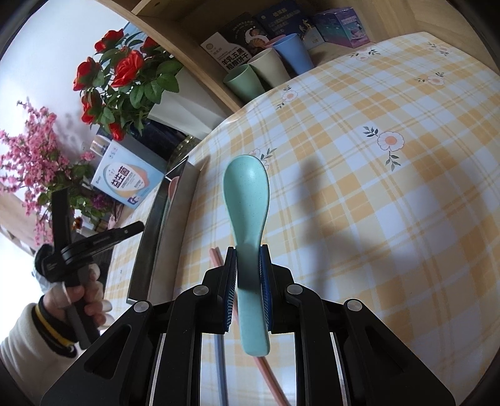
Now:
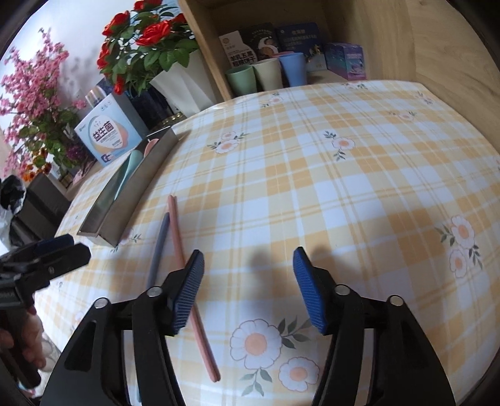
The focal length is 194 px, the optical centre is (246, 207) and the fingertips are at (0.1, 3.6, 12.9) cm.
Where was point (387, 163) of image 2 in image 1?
[445, 159]
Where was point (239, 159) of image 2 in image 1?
[276, 187]
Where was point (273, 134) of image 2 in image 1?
[304, 144]
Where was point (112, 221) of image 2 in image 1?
[157, 283]
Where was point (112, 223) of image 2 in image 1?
[159, 285]
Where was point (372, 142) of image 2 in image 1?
[420, 130]
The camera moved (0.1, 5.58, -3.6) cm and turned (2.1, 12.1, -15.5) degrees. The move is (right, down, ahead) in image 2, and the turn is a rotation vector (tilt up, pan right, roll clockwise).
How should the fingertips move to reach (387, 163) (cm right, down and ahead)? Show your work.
Match in image 1: (445, 159)
Lens distortion: too large to triangulate
Estimated depth ≈ 17.1 cm
Right of the camera ≈ 15.8 cm
Down from the camera ≈ -5.0 cm
From the fingertips = (right, down, depth) − fingertips = (15.8, -5.0, 17.1) − (0.1, 3.6, 12.9) = (15.7, -8.6, 4.2) cm
Between the fingers? no
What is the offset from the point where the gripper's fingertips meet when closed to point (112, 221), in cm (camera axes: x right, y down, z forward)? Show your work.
Match in image 1: (157, 283)
Lens distortion: too large to triangulate
Estimated depth ≈ 22.9 cm
Right of the camera ≈ -19.4 cm
Down from the camera ≈ 2.0 cm
From the fingertips = (right, down, depth) − fingertips = (-19.4, 2.0, 22.9) − (0.1, 3.6, 12.9) = (-19.5, -1.6, 10.0) cm
Between the fingers? no
